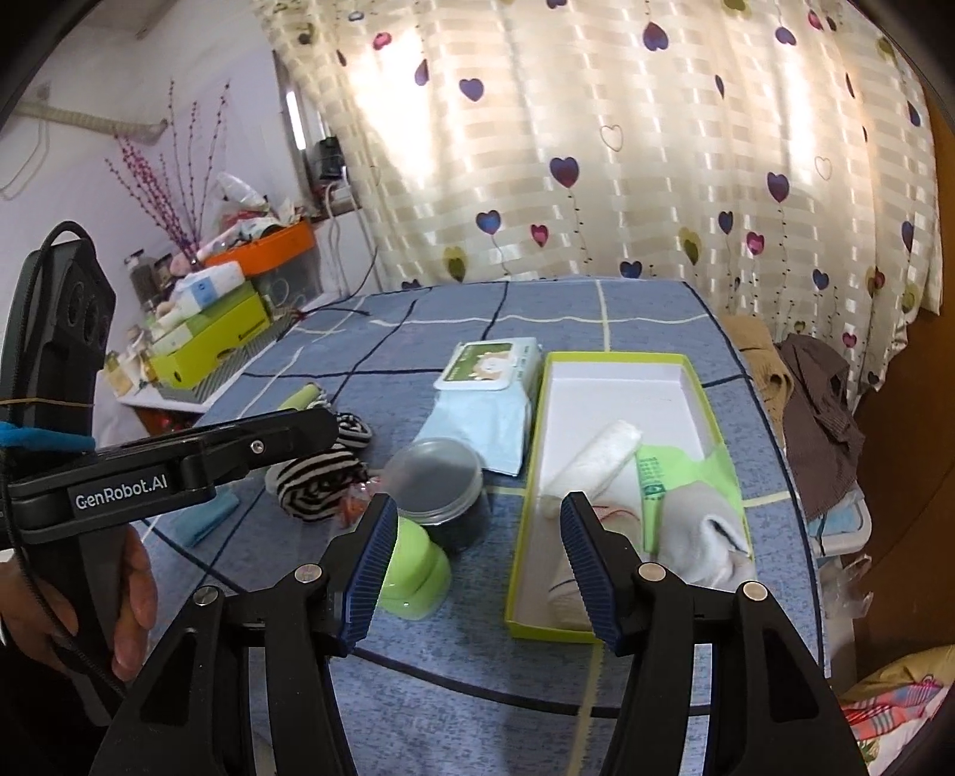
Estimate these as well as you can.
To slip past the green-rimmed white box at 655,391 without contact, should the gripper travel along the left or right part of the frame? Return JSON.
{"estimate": "left"}
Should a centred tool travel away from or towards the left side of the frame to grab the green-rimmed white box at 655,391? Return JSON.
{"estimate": "away from"}
